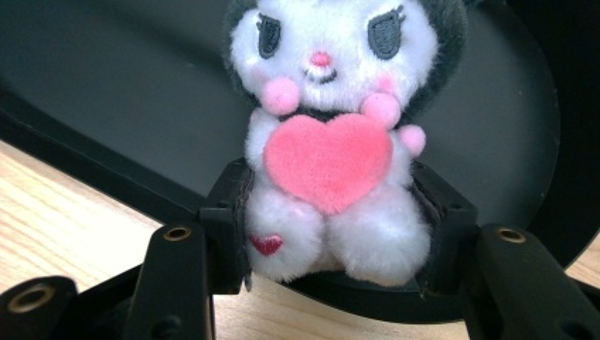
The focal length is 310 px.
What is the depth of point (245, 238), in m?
0.075
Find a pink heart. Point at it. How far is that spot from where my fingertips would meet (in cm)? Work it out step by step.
Where the fingertips would meet: at (323, 187), depth ≈ 11.2 cm
Pink heart: at (327, 159), depth ≈ 6.6 cm
Ahead = object depth − fingertip depth = 6.6 − 11.2 = -4.6 cm
Right of the fingertips ≈ -0.3 cm
Down from the fingertips ≈ -0.9 cm
Distance = √(ahead² + right² + down²) = √((-4.6)² + (-0.3)² + (-0.9)²) = 4.7 cm
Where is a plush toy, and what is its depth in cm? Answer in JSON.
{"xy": [340, 64], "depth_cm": 7.0}
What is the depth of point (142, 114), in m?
0.135
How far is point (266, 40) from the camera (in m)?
0.072
